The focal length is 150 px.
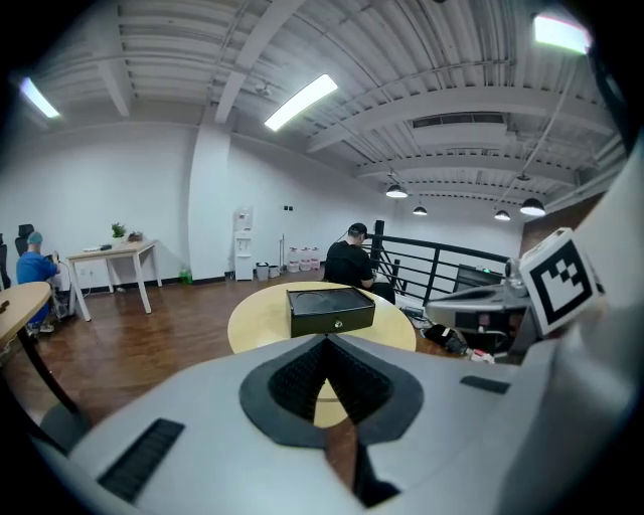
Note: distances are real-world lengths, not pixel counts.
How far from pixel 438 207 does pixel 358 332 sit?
6181 millimetres

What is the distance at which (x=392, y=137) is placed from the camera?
92.85 inches

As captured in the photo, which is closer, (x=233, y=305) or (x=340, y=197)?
(x=233, y=305)

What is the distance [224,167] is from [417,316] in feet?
11.480

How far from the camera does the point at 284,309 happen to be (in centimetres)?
50.5

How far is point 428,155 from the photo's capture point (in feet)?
8.770

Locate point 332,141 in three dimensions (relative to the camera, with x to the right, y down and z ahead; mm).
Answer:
(140, -2242, 2468)

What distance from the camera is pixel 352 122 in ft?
6.510

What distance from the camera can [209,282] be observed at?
2.178 meters

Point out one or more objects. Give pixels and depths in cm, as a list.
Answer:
- box (331, 312): 36.8 cm

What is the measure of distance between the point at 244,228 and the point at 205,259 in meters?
0.804

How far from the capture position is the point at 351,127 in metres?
2.025

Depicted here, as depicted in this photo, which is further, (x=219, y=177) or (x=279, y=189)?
(x=279, y=189)

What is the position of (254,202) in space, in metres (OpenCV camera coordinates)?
(-1.313, -1.044, 2.568)

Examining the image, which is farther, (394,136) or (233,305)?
(394,136)

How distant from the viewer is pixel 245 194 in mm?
2421

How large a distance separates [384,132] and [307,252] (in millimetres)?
2958

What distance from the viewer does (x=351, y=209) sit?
4295 mm
